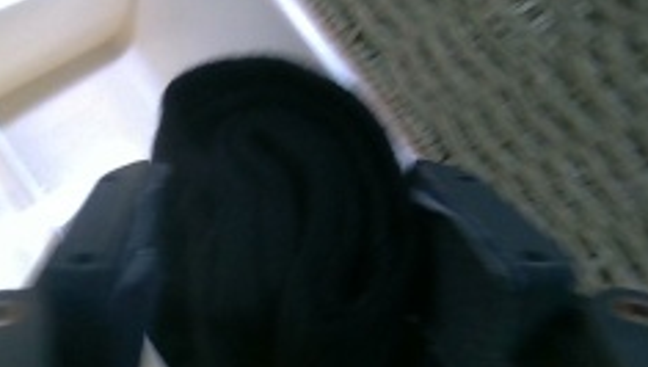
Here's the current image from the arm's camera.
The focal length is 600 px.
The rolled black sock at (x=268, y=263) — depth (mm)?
90
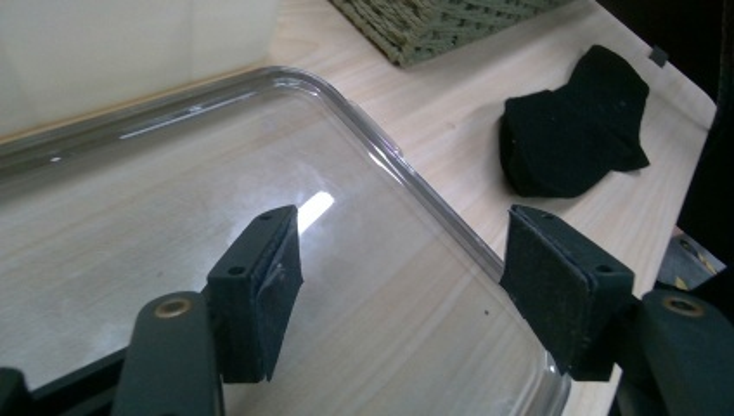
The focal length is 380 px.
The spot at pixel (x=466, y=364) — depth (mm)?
151
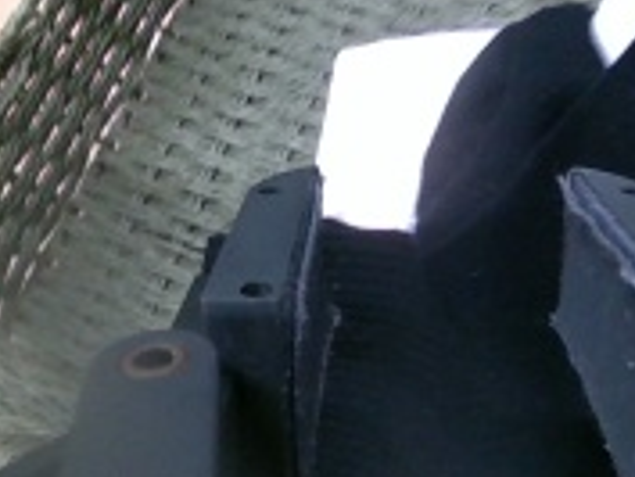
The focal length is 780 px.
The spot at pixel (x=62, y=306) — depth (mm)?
303
